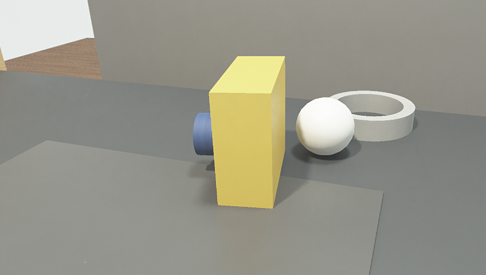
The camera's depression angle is 24 degrees.
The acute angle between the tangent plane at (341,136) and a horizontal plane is 90 degrees.
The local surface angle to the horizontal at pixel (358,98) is 90 degrees.
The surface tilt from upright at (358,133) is 0 degrees.
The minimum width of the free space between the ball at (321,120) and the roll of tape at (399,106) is 1.7 cm.
